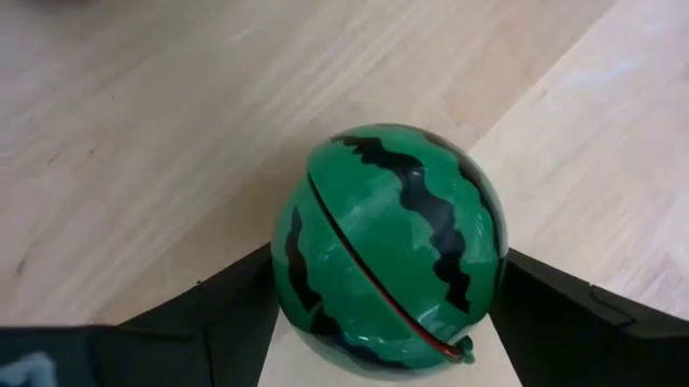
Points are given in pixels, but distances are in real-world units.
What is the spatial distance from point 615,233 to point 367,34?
0.14 metres

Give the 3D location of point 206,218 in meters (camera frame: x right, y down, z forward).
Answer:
(-0.045, 0.008, 0.112)

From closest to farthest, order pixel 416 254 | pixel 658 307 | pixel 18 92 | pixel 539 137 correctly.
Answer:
pixel 416 254
pixel 18 92
pixel 539 137
pixel 658 307

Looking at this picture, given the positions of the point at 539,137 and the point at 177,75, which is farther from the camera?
the point at 539,137

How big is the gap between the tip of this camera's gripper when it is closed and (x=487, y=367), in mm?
81

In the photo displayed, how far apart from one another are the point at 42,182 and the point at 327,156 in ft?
0.28

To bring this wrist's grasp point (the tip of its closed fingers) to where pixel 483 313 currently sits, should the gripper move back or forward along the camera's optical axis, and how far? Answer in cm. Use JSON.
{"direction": "back", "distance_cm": 3.4}

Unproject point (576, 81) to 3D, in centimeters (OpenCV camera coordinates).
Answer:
(10.0, -4.9, 14.9)

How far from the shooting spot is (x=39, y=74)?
9.8 cm

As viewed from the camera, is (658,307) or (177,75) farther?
(658,307)

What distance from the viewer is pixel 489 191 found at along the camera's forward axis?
79 mm

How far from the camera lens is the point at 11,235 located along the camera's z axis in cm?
9.8

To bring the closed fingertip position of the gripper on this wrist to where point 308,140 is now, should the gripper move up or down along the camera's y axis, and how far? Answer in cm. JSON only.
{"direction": "up", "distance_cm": 3.7}

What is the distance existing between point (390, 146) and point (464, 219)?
22 mm

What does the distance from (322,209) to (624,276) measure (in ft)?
0.55

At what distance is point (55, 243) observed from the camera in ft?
0.33

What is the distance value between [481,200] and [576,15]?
0.416 ft

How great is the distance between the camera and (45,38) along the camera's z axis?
98 millimetres

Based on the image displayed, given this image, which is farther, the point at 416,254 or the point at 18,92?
the point at 18,92

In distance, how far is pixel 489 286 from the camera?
0.07 m

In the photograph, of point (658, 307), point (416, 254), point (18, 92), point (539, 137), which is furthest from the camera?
point (658, 307)

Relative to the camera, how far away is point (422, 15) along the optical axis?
5.07 inches

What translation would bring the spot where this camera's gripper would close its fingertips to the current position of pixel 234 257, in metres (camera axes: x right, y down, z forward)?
(-0.047, 0.002, 0.006)

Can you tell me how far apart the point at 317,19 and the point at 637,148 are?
0.16 meters

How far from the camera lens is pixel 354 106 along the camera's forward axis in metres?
0.12

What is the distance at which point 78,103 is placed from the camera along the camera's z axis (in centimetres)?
10.1

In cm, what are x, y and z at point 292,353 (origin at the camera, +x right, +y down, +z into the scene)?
(-1.9, 5.6, 12.2)
